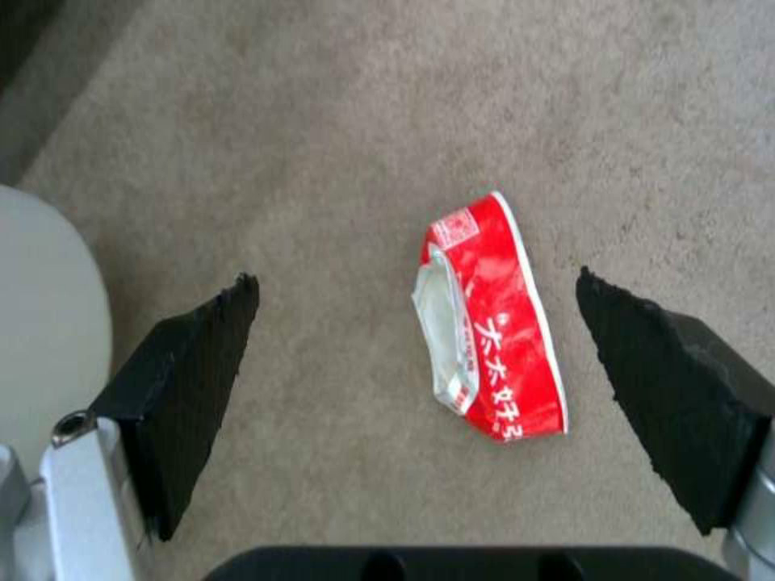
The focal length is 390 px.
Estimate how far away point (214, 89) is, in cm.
46.3
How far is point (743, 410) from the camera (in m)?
0.071
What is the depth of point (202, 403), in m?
0.090
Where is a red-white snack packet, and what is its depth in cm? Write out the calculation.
Pixel: (488, 323)
Edge pixels: (425, 338), (543, 309)
Apparent size = sqrt((543 - 425)^2 + (338 - 309)^2) = 122 px
Real size ≈ 10.3 cm
Distance from the camera = focal length * real size / apparent size = 390 * 10.3 / 122 = 32.9 cm
